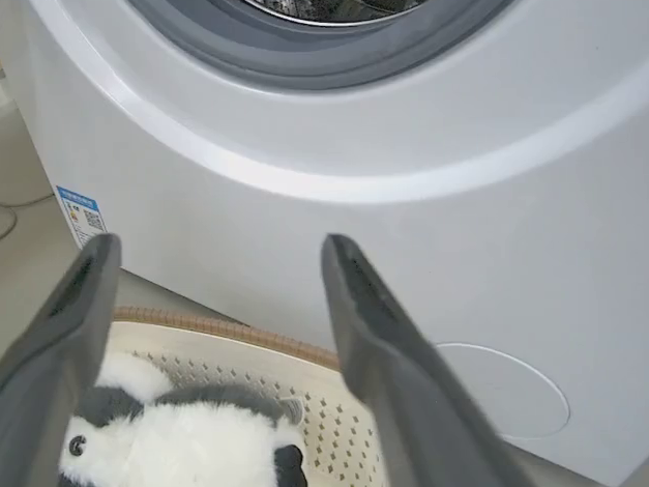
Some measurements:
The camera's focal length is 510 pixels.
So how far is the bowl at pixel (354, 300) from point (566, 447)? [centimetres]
not in view
Is the distance from the camera to the washing machine at pixel (273, 162) greater than the distance to point (585, 478)? Answer yes or no.
no
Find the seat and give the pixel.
seat not visible
